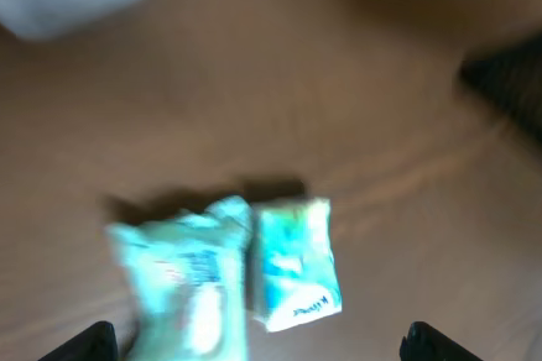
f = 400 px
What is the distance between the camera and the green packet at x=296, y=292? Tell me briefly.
Depth: 23.2 centimetres.
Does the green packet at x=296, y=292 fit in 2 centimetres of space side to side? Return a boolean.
false
